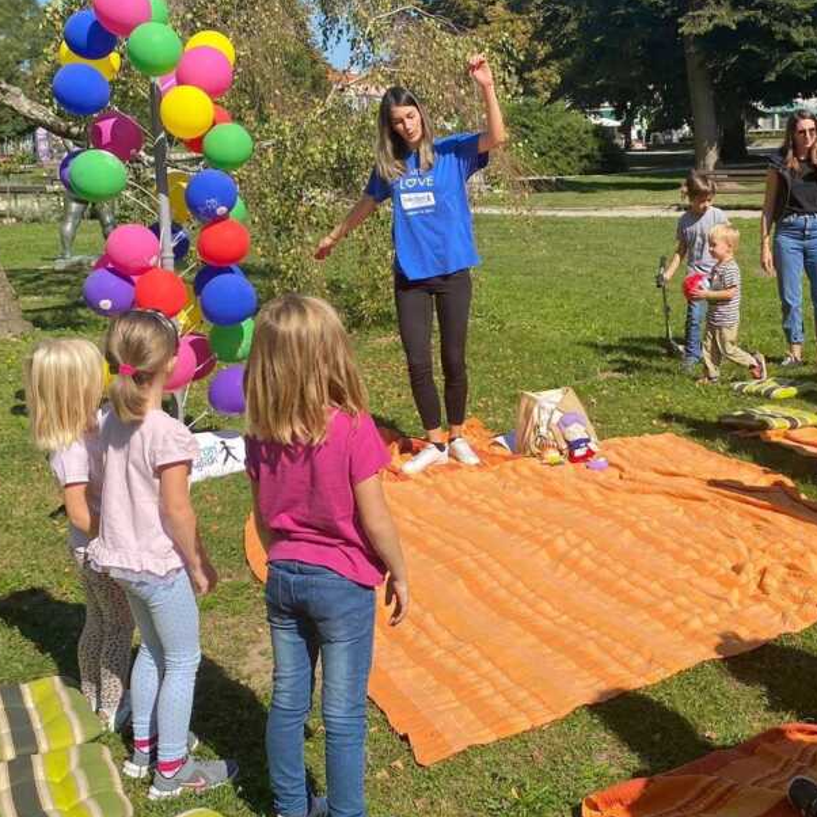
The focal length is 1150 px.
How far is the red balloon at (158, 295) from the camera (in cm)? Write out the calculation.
Opposite edges: (134, 292), (189, 292)
Actual size: about 32.8 cm
Size in pixels = 189 - 134 = 55 px
Distance = focal length * actual size / size in pixels = 1150 * 32.8 / 55 = 685.8 cm
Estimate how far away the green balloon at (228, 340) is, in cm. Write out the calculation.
Opposite edges: (208, 333), (252, 333)
Actual size: about 27.7 cm
Size in pixels = 252 - 208 = 44 px
Distance = focal length * actual size / size in pixels = 1150 * 27.7 / 44 = 724.0 cm
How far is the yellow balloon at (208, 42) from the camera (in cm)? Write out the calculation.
Opposite edges: (186, 40), (236, 57)
Actual size: about 32.8 cm
Size in pixels = sqrt((236 - 186)^2 + (57 - 40)^2) = 53 px
Distance = focal length * actual size / size in pixels = 1150 * 32.8 / 53 = 711.7 cm
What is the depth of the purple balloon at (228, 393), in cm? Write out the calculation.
Opposite edges: (227, 365), (227, 416)
Actual size: about 31.6 cm
Size in pixels = 416 - 365 = 51 px
Distance = focal length * actual size / size in pixels = 1150 * 31.6 / 51 = 712.5 cm
